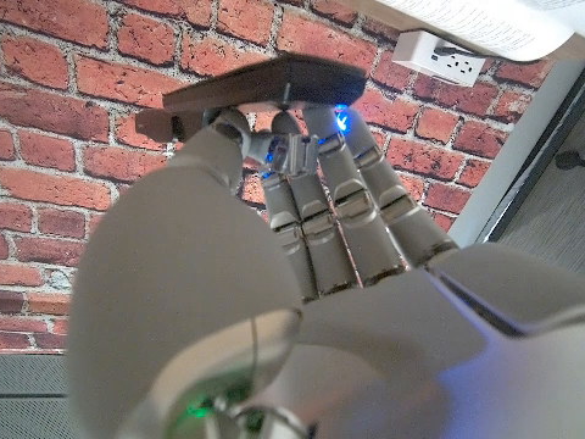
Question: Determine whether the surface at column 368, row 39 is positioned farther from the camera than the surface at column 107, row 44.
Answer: yep

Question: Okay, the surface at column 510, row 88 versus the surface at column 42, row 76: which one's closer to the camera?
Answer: the surface at column 42, row 76

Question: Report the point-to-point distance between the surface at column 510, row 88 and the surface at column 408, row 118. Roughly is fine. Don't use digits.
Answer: two hundred two millimetres

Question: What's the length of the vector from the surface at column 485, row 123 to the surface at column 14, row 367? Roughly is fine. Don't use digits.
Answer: one thousand nine hundred ninety-five millimetres

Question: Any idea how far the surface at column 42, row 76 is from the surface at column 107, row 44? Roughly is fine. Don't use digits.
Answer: one hundred seventeen millimetres

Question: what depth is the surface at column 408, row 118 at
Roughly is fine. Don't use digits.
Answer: five hundred eighty-three millimetres

